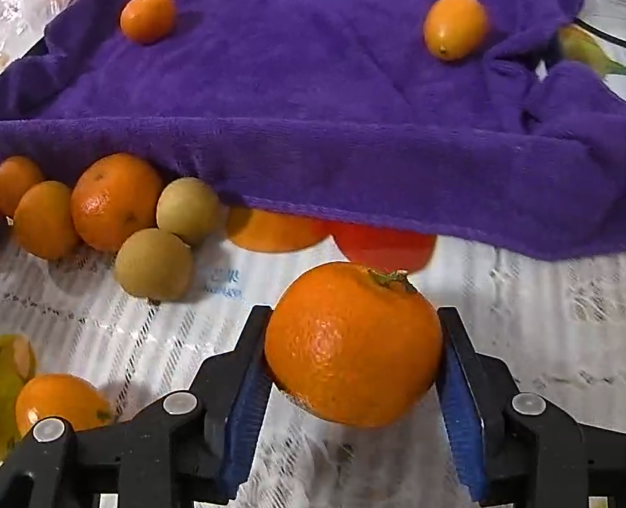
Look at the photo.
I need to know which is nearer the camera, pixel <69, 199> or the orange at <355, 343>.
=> the orange at <355, 343>
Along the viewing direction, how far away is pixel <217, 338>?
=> 0.150 m
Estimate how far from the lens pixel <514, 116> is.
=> 0.168 m
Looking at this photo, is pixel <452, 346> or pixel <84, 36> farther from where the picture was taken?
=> pixel <84, 36>
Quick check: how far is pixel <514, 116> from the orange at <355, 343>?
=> 0.132 m
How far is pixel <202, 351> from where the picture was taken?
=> 0.148 m
